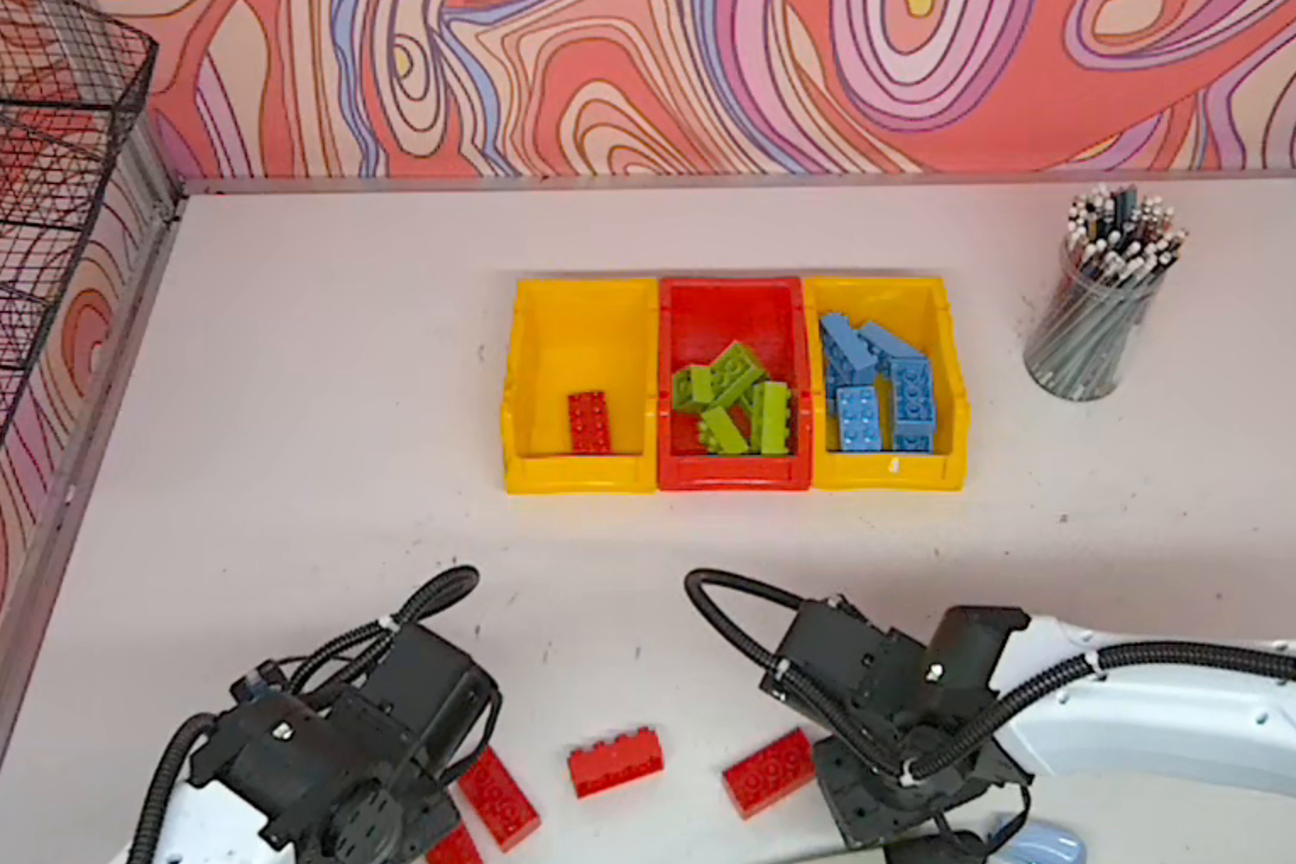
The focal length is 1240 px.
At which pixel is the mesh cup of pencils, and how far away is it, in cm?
(1120, 239), 95.3 cm
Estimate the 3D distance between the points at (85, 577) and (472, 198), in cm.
51.1
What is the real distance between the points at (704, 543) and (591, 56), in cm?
47.4
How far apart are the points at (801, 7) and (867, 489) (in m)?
0.447
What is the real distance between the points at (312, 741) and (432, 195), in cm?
76.4
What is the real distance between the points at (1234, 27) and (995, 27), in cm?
22.4
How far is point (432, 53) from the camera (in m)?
1.175
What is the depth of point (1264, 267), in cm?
119.8
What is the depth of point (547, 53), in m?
1.178
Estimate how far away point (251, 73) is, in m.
1.180
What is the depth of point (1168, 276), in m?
0.971
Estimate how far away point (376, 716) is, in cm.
63.9
